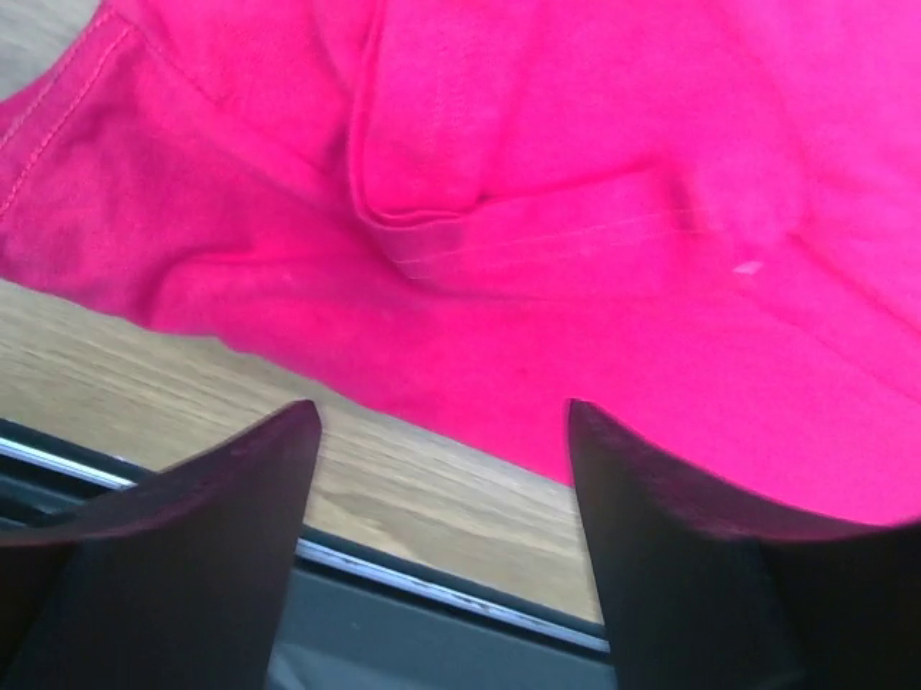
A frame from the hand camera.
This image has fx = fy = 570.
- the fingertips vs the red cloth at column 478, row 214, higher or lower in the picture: lower
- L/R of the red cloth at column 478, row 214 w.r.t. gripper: right
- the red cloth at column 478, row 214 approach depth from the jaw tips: 6 cm
